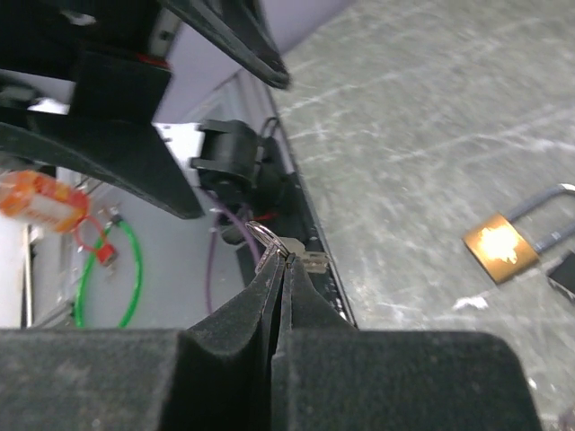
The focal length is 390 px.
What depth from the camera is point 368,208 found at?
1.585 feet

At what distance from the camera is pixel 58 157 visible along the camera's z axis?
0.20m

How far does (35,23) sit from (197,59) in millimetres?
545

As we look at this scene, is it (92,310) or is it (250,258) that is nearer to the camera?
(250,258)

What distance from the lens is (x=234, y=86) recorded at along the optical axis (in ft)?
2.39

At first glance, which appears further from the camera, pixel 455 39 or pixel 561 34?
pixel 455 39

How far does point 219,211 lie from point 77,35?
0.43 meters

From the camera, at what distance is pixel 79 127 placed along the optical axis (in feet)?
0.69

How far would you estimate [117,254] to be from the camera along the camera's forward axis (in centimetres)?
74.2

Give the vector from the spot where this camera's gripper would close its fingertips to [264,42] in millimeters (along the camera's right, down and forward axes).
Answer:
(-9, -89, 10)

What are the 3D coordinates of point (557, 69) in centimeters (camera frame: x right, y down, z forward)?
(29.6, -16.0, 41.2)

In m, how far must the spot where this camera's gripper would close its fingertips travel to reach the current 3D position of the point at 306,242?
0.36

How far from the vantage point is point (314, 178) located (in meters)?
0.55

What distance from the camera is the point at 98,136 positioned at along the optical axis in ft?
0.70

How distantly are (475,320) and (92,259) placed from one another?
0.70 metres

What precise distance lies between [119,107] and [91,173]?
0.05 meters

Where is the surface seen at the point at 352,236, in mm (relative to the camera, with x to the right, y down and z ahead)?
(81, 26, 483)

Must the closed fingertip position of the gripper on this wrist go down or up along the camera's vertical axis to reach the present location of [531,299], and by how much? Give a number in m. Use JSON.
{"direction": "down", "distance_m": 0.060}

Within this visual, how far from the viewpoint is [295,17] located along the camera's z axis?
673 millimetres

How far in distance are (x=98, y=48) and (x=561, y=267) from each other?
38.7cm

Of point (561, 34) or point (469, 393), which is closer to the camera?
point (469, 393)

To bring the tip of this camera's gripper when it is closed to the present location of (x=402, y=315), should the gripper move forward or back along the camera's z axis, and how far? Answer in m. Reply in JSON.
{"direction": "forward", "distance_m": 0.265}

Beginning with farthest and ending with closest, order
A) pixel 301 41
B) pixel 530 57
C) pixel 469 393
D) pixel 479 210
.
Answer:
1. pixel 301 41
2. pixel 530 57
3. pixel 479 210
4. pixel 469 393

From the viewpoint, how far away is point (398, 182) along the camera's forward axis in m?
0.47

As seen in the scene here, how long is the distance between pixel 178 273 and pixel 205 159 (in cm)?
25.4

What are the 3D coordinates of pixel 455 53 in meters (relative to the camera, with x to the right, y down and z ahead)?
(0.217, -0.209, 0.492)

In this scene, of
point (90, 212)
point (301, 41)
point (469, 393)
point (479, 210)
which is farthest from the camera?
point (90, 212)
